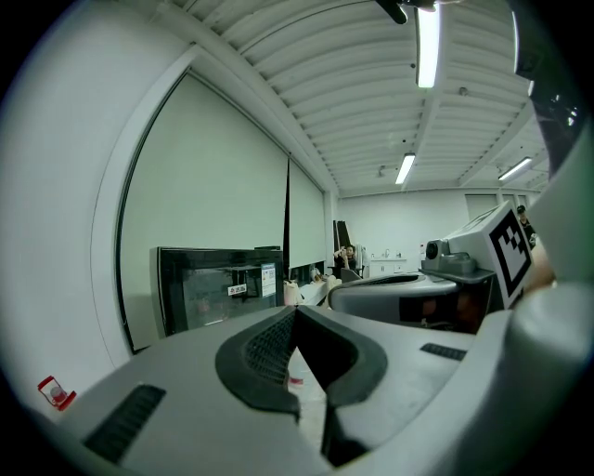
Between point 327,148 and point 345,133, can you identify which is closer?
point 345,133

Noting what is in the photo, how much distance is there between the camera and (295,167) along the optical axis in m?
2.335

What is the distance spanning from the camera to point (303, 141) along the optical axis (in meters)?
2.090

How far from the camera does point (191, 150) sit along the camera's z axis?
32.21 inches

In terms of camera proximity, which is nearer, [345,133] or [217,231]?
[217,231]

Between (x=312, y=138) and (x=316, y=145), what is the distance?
0.203 meters

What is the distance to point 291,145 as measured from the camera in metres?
1.983

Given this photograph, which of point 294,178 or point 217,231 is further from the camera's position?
point 294,178

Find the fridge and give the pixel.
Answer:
(219, 287)

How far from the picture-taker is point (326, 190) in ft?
12.043

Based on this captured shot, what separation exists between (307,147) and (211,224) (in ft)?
7.051

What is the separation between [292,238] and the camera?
2.173 m

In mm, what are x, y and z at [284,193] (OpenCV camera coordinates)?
(-183, -649, 2021)

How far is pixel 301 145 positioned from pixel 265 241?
1.707 m

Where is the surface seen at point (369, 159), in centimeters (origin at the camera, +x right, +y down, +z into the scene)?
(163.3, -174.9, 269.7)

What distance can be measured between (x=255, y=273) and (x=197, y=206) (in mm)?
832

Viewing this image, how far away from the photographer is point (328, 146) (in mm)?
2407

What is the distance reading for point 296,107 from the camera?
61.09 inches
